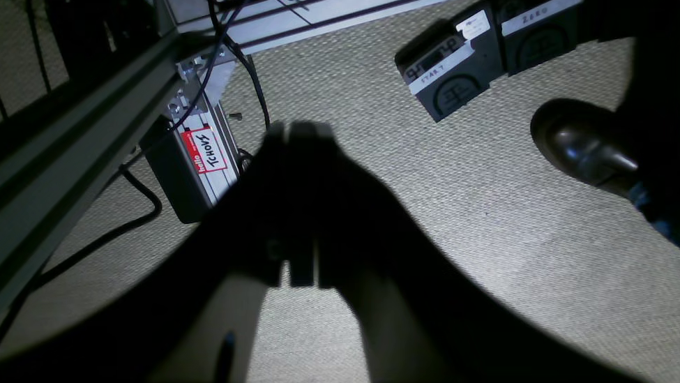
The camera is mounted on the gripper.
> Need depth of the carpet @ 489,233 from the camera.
roughly 75.8 centimeters
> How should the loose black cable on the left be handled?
Gently, without yanking or kinking it.
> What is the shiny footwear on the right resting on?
The shoe is resting on the carpet.
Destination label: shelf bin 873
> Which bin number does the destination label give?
The label gives bin 873.
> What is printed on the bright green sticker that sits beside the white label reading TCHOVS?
The sticker beside that label is red, not green.
